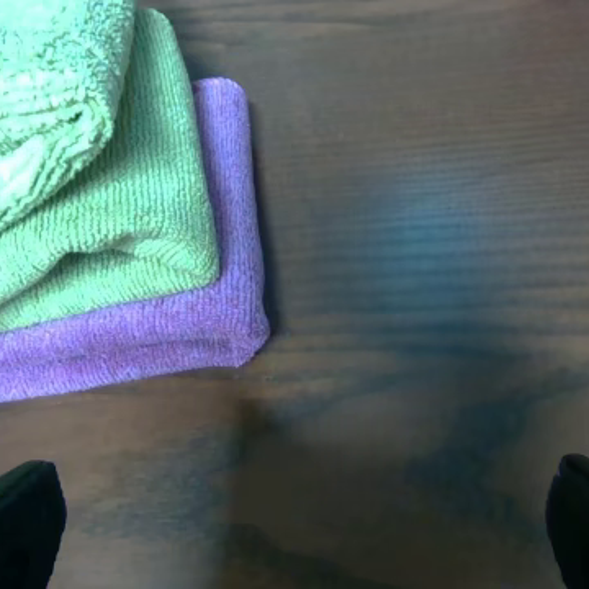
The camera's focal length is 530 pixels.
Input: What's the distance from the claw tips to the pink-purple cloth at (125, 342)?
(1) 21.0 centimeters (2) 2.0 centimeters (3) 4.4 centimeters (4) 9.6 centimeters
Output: (4)
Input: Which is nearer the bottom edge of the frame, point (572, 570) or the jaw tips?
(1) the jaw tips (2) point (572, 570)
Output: (2)
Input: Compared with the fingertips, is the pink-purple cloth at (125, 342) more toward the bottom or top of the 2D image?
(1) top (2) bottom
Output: (1)
